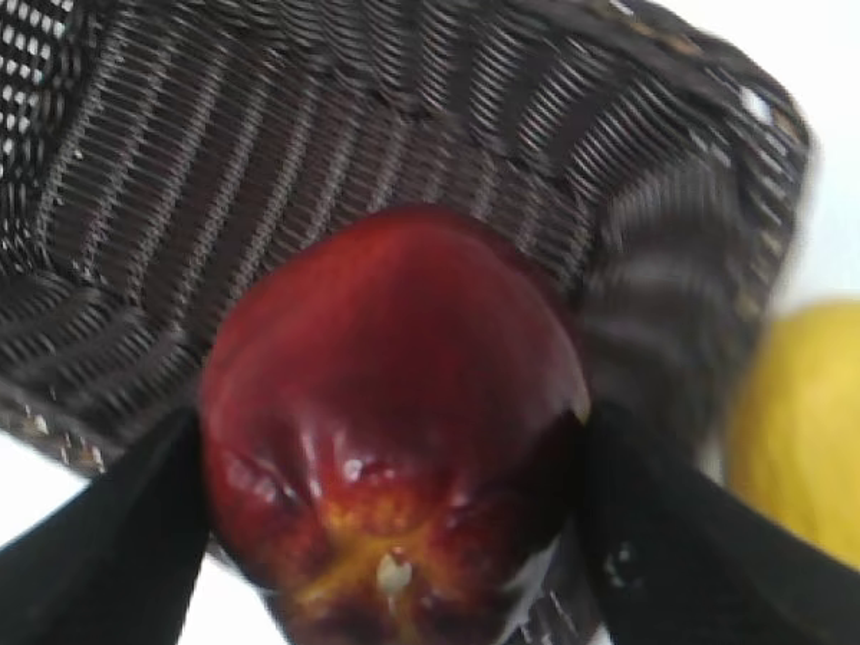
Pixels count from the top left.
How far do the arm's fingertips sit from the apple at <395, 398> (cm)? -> About 3.0 cm.
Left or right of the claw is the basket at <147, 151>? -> Left.
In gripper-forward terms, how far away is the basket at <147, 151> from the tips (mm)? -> About 220 mm.
